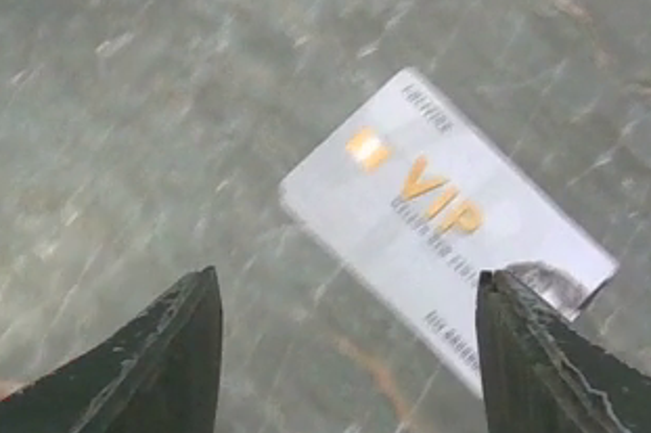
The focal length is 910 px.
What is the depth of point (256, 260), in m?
0.26
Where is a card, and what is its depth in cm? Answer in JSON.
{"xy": [409, 193], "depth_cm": 26.6}
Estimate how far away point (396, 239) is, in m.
0.26
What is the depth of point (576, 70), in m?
0.27
